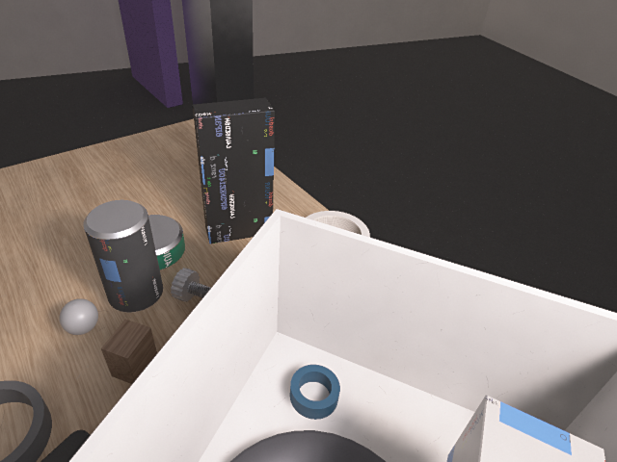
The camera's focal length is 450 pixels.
Could you check if the ball @ (78, 317) is closer to the camera than 20 centimeters?

No

How far off is point (557, 192) from whoever took this picture, in centimetres? Tell me briefly.

Estimated at 230.3 centimeters.

What is the distance between the camera and the block @ (129, 350), in centimetres? Answer in a sentence.

The depth is 42.2 centimeters.

Looking at this photo, is the bolt @ (188, 285) farther from the camera than point (262, 228)?

Yes

closest to cam between point (400, 259) and point (419, 225)? Answer in a sentence.

Point (400, 259) is nearer the lens.

What depth does the camera see point (422, 157) at, in centimetres? Tell me briefly.

250.3 centimeters from the camera.

Give the depth of point (509, 310) relative to the camera. Measure in centimetres. Tell me briefly.

Depth: 36.4 centimeters.

